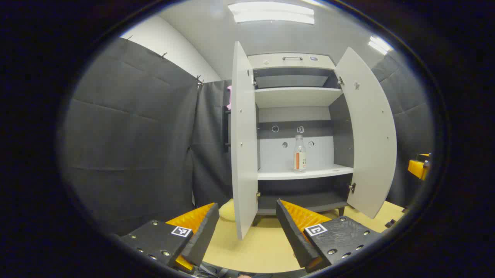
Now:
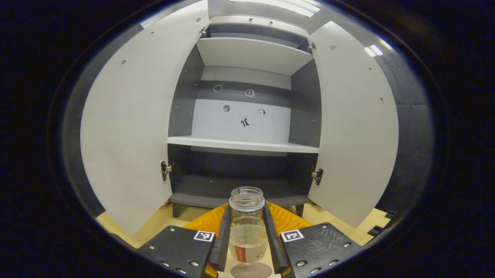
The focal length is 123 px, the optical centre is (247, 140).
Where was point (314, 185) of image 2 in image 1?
[351, 194]
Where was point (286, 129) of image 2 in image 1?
[331, 153]
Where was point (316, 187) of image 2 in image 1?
[352, 195]
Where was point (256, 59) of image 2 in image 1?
[299, 101]
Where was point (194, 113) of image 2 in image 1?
[260, 151]
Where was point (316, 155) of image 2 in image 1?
[351, 174]
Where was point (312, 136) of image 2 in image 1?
[349, 159]
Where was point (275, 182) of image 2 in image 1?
[325, 195]
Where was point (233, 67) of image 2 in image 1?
[282, 108]
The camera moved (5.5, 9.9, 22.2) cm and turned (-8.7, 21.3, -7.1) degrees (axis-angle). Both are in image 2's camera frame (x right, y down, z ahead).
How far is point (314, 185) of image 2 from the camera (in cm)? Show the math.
Match in image 1: (351, 194)
Lens distortion: too large to triangulate
Depth ≈ 36.2 cm
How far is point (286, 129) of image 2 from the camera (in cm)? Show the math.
Match in image 1: (331, 153)
Lens distortion: too large to triangulate
Depth ≈ 64.5 cm
